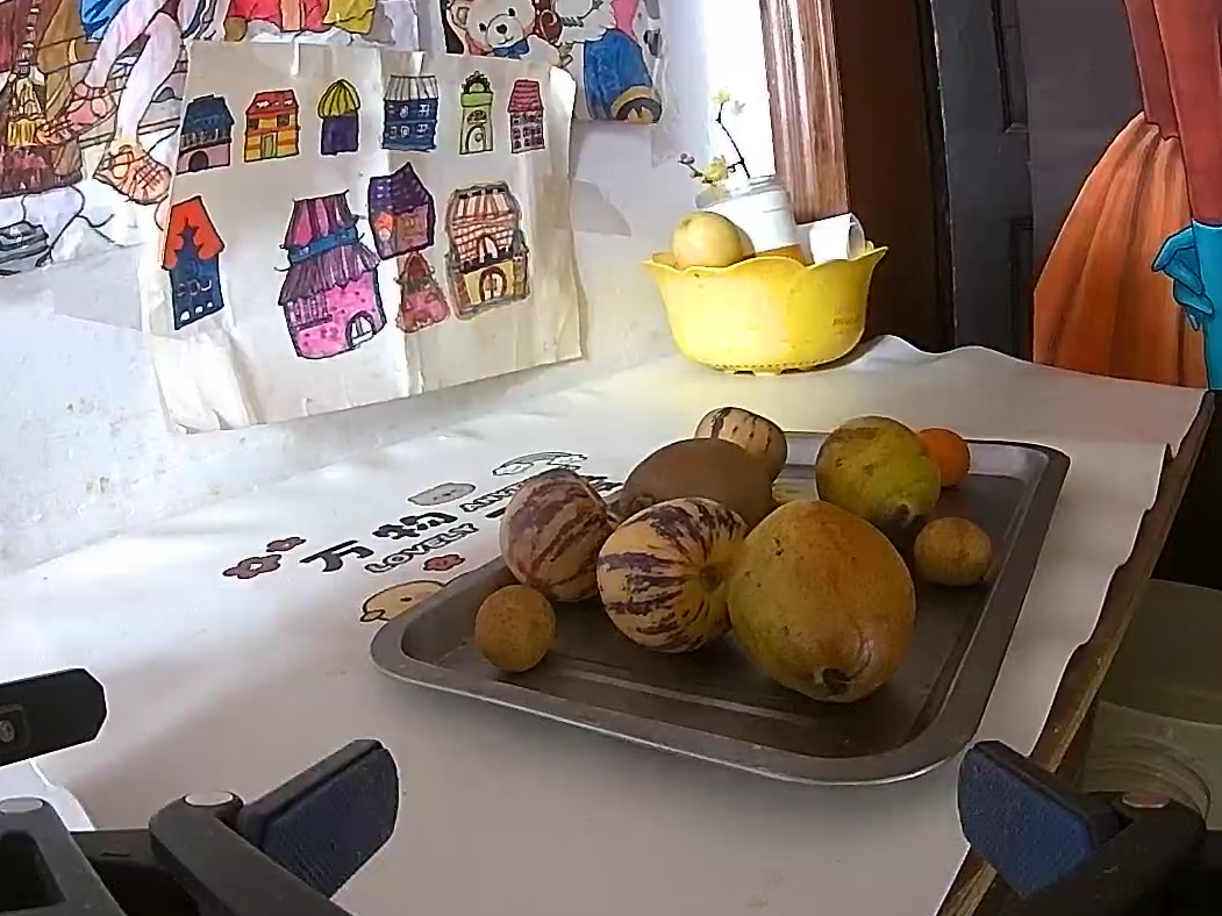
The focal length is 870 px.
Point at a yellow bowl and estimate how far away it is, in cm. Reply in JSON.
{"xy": [773, 313], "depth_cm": 65.9}
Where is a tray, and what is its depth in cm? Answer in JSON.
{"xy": [697, 701], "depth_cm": 25.9}
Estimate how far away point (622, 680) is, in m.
0.274
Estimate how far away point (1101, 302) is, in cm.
92.1
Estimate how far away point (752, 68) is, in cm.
76.0
